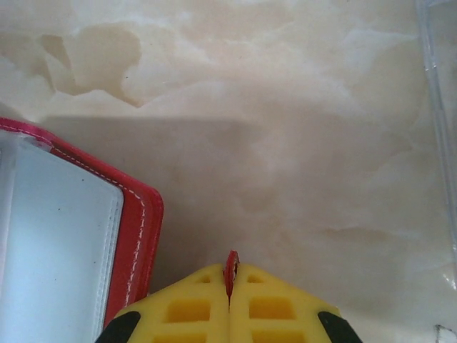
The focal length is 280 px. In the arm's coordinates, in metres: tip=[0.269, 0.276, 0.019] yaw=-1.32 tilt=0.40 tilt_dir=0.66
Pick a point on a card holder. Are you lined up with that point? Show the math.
Card holder: at (138, 214)
Going straight down, the gripper lands at: (234, 268)
Offset right in the picture ≈ -0.028 m
Offset up in the picture ≈ 0.023 m
Picture right, in the arm's axes = (cos(yaw), sin(yaw)) = (cos(-1.32), sin(-1.32)) = (0.248, -0.969)
Picture up, in the arm's axes = (-sin(yaw), cos(yaw)) = (0.969, 0.248)
Move = offset right · picture right + offset up · picture up = -0.028 · (0.248, -0.969) + 0.023 · (0.969, 0.248) = (0.015, 0.033) m
Target = tip + move = (0.269, 0.276) + (0.015, 0.033) = (0.284, 0.309) m
Distance to move = √(0.015² + 0.033²) = 0.036 m
Lined up (within 0.02 m)? 0.036 ≥ 0.02, so no
